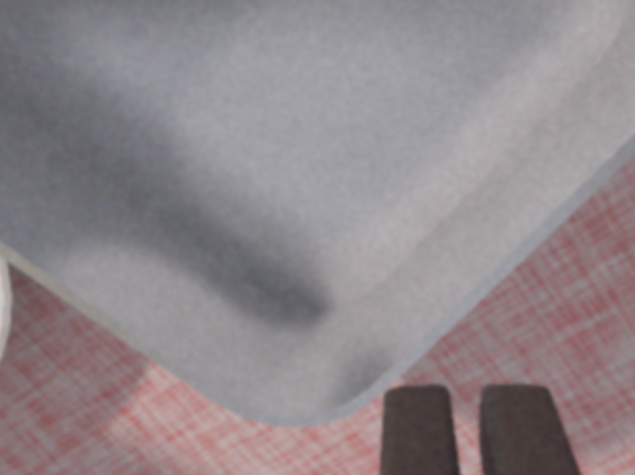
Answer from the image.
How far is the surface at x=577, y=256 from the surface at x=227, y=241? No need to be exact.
14 centimetres

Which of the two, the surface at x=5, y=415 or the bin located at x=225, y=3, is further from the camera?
The surface at x=5, y=415

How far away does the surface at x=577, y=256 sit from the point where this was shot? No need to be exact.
33 centimetres

